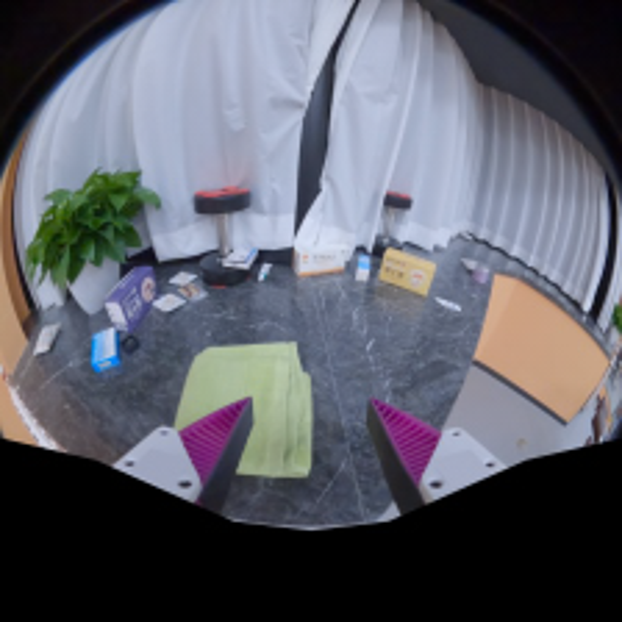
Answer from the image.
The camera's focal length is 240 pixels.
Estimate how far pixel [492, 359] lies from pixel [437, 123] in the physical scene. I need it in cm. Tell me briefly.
Looks like 178.7 centimetres.
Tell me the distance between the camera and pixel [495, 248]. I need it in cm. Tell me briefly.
Estimated at 155.4 centimetres.
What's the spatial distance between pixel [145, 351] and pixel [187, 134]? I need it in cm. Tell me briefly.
About 56.1 centimetres apart.
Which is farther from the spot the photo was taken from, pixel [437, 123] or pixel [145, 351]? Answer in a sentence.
The more distant is pixel [437, 123].
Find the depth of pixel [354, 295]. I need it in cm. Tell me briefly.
Depth: 68.7 centimetres.
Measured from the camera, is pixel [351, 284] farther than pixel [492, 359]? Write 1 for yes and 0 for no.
0
